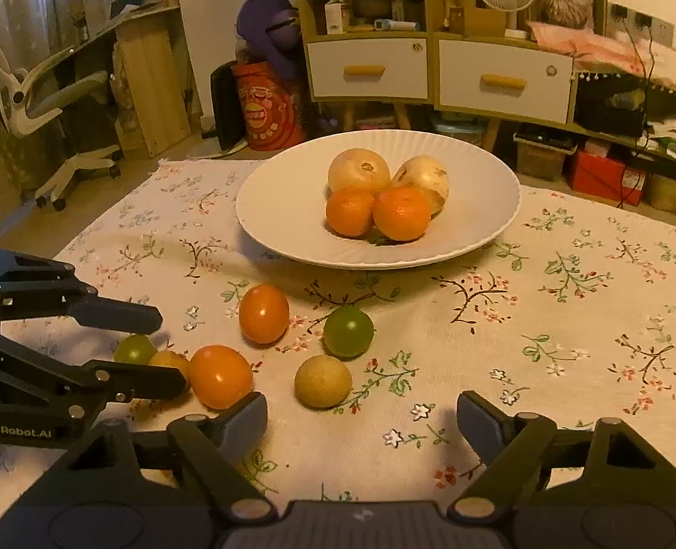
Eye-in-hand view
The distance between the lens and the spot at pixel x=102, y=355 is 22 centimetres.
The distance between the lens and the spot at pixel x=392, y=451 is 15 centimetres.
The 3D distance between the spot at pixel x=102, y=355 and the spot at pixel x=313, y=441 comes to 17 centimetres.
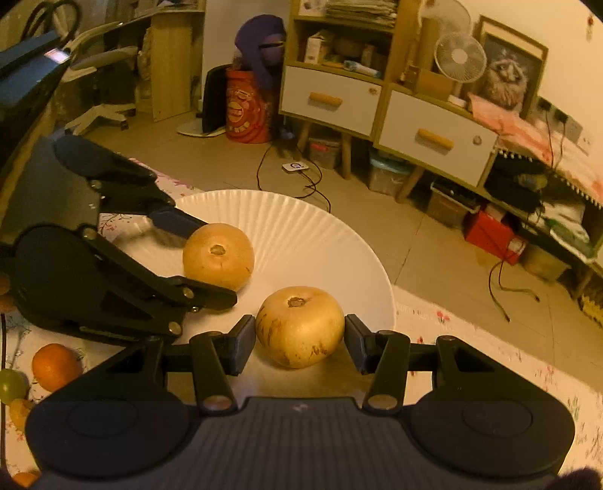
The distance between the lens and the spot at pixel x=450, y=349 is 8 centimetres.
The distance between the lens and the spot at pixel x=88, y=325 is 8 centimetres.
The 3D distance between the spot at pixel x=470, y=379 and the spot at pixel x=528, y=340 comes to 83 centimetres.
